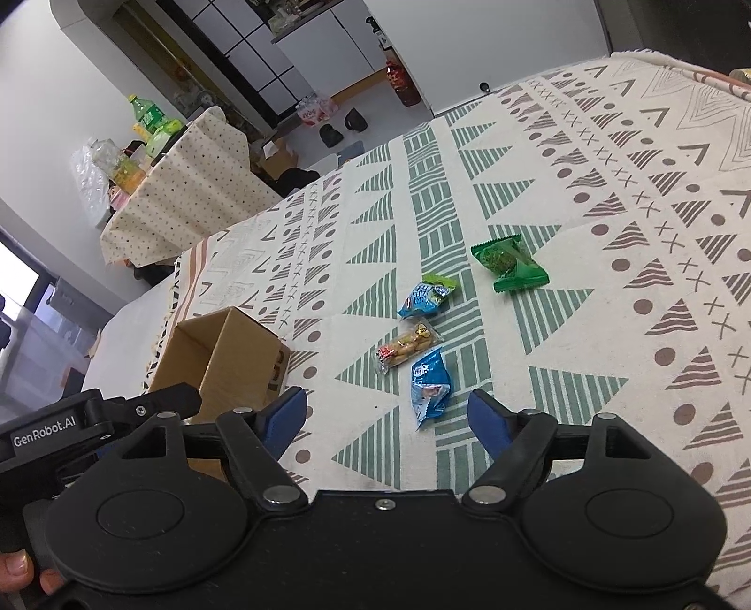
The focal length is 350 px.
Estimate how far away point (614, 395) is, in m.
0.20
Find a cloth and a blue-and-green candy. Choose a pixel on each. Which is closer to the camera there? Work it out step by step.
Cloth: pixel (610, 197), depth ≈ 29.0 cm
Blue-and-green candy: pixel (427, 294), depth ≈ 32.6 cm
Depths: 29.0 < 32.6
Closer: cloth
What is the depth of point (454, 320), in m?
0.32
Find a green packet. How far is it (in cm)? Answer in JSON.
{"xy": [509, 263], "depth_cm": 28.6}
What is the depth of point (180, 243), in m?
0.87
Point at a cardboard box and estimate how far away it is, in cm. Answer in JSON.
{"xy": [235, 347], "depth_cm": 34.2}
